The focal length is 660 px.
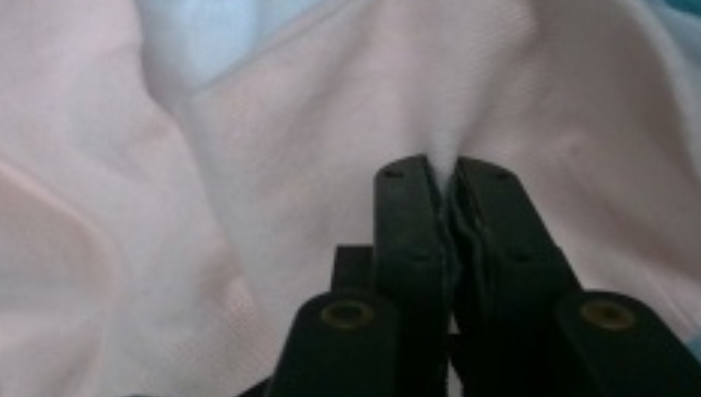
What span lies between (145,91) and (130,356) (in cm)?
5.3

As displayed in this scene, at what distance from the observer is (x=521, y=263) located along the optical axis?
7.8cm

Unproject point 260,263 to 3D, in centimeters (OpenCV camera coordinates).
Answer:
(-1.6, 1.1, 11.8)

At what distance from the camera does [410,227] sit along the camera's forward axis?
0.09 metres

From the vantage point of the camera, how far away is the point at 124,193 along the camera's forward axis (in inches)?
5.29

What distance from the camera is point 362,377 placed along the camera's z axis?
0.206ft

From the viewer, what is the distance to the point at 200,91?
119mm

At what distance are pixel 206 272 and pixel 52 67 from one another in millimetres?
51

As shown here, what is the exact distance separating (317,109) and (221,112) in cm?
1.6

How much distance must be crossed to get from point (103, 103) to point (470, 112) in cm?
7.1

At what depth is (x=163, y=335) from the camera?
5.17 inches

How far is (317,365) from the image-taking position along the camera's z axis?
64 mm

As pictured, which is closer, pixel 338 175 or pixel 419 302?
pixel 419 302

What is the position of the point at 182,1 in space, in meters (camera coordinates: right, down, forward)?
(-0.033, -0.039, 0.130)

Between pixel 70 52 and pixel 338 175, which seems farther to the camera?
pixel 70 52

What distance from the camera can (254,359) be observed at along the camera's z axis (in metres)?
0.13

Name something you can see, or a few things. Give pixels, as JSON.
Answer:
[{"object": "pale pink cloth", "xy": [470, 67]}]

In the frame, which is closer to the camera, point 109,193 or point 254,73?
point 254,73
